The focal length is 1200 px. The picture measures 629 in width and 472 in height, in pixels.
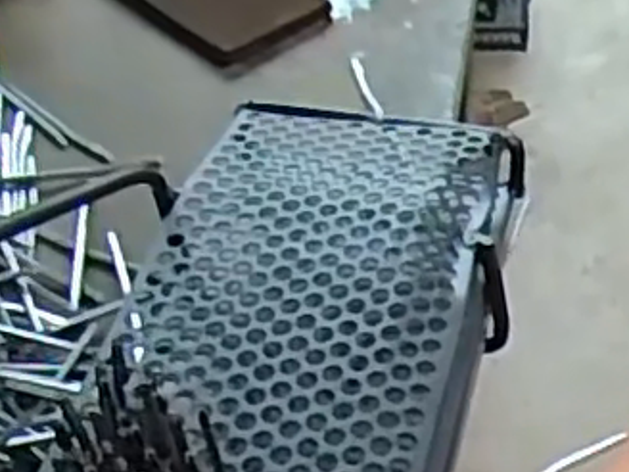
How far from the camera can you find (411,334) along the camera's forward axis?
1.573ft

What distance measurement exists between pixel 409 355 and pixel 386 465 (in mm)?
50

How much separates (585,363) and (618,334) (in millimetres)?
55

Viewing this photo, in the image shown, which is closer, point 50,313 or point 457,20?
point 50,313

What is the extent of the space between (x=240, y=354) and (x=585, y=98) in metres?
1.05

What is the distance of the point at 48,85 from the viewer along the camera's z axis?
73.4 cm

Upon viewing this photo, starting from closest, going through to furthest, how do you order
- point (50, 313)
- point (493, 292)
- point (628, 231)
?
point (493, 292)
point (50, 313)
point (628, 231)

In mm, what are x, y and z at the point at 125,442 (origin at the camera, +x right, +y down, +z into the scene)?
(-65, 71, 415)

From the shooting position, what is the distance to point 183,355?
0.48 m

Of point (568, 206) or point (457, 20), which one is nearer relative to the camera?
point (457, 20)

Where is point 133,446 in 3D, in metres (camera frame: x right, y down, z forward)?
(-0.062, 0.072, 0.414)

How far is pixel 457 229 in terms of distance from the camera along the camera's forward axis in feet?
1.72

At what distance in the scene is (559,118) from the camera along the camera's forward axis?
4.691ft

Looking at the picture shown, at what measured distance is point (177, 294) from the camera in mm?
509

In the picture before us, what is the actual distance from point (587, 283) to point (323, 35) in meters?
0.62

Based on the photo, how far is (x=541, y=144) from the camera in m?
1.41

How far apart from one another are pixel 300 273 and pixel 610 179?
0.93 meters

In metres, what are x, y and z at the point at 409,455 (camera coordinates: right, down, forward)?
(0.035, 0.082, 0.443)

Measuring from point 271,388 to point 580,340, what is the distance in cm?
81.2

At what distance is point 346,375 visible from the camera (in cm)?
46.8

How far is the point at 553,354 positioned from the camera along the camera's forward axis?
3.967 feet

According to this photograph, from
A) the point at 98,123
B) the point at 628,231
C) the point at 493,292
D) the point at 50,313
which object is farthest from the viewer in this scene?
the point at 628,231

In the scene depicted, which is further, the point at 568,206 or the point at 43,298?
the point at 568,206
